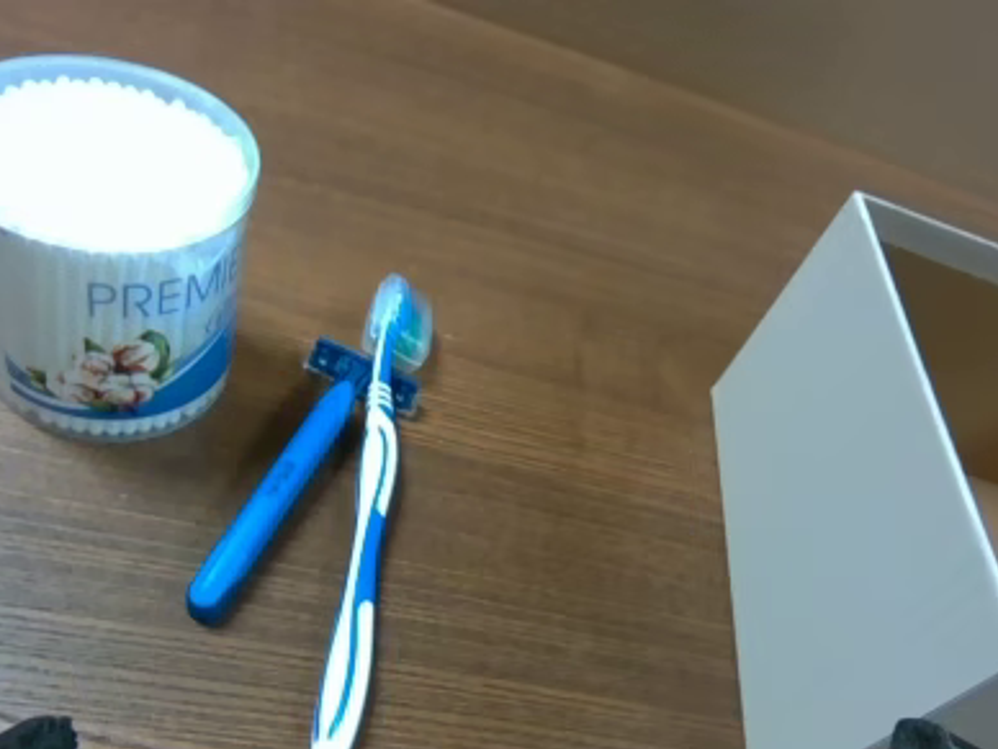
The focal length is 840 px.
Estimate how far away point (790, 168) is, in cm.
54.5
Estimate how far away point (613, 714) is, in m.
0.251
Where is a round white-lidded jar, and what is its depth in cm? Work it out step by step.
Pixel: (99, 163)
Opposite edges: (70, 56), (165, 431)
Size in pixels = √((165 - 70)² + (431 - 56)²) = 387 px
True size ≈ 10.9 cm
Distance = focal length × true size / size in pixels = 840 × 10.9 / 387 = 23.7 cm
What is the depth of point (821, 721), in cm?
22.6
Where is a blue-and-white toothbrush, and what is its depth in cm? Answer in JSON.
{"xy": [399, 317], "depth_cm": 30.6}
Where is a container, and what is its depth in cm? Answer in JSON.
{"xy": [109, 323], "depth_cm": 22.1}
